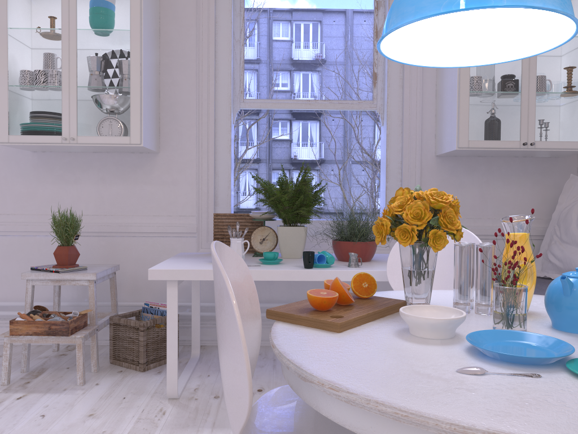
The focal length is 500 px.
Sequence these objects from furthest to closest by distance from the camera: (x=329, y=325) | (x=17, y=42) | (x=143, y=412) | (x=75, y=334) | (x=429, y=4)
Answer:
1. (x=17, y=42)
2. (x=75, y=334)
3. (x=143, y=412)
4. (x=429, y=4)
5. (x=329, y=325)

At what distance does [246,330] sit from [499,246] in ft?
8.46

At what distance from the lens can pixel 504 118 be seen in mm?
2879

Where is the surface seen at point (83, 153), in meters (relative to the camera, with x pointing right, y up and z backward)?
(-1.33, 0.41, -3.23)

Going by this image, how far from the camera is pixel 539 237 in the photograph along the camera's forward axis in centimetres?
329

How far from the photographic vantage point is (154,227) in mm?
3232

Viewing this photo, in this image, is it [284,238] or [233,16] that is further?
[233,16]

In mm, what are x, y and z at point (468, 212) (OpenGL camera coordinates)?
(1178, 32, -3289)

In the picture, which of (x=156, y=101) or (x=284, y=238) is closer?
(x=284, y=238)

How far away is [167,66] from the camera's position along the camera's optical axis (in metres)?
3.23

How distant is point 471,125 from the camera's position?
9.44 feet

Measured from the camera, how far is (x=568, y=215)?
3.02 metres

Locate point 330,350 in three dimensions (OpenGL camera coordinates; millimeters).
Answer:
(83, -268, -1004)

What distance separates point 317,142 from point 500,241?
143 inches

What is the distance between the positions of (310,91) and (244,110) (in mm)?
3296

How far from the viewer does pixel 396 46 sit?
1.70 meters

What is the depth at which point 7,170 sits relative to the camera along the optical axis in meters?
3.23

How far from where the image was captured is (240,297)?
3.88 ft

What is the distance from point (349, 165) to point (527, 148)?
12.4 ft

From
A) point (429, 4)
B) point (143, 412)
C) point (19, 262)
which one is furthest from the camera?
point (19, 262)

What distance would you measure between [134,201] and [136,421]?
154 centimetres

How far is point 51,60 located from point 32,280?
1229mm

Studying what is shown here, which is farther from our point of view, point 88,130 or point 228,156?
point 228,156
